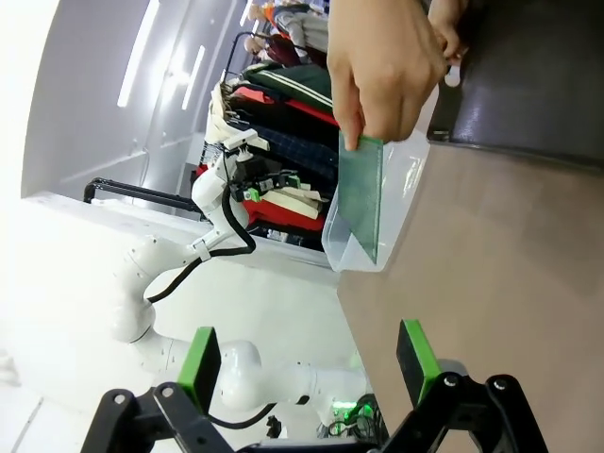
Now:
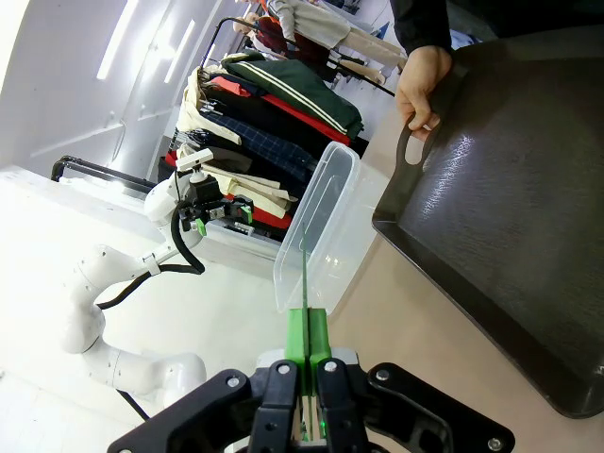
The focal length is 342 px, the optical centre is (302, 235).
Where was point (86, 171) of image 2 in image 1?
[118, 191]
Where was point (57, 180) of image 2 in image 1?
[89, 202]
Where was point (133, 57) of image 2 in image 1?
[150, 84]
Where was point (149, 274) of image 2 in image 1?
[200, 260]
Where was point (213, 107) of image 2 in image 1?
[239, 116]
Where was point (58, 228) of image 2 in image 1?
[94, 247]
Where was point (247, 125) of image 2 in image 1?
[274, 131]
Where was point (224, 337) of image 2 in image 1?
[267, 342]
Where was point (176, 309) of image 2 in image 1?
[218, 317]
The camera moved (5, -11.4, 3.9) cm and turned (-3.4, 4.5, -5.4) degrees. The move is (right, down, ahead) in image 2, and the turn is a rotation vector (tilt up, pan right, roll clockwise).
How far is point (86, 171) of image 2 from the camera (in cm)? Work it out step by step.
Match in image 1: (118, 191)
Lens distortion: too large to triangulate
Depth by eye ~ 181.0 cm
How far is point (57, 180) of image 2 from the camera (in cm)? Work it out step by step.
Match in image 1: (89, 202)
Lens distortion: too large to triangulate
Depth by eye ~ 176.8 cm
